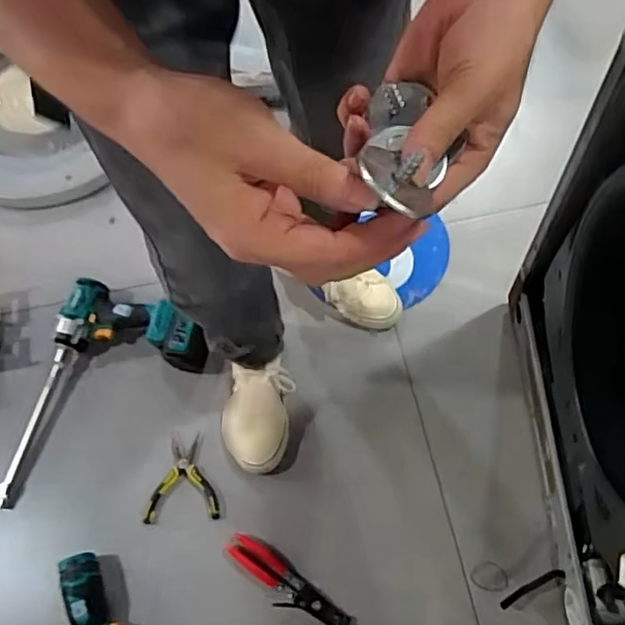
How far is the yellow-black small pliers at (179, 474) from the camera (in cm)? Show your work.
Edge pixels: (199, 437), (143, 523)
Real span across the line of sight ≈ 16.5 cm
Span in the image = √((199 − 143)² + (523 − 437)²) = 103 px
Focal length ≈ 600 px
Distance from the camera = focal length × real span ÷ span in the image = 600 × 16.5 ÷ 103 = 96.1 cm
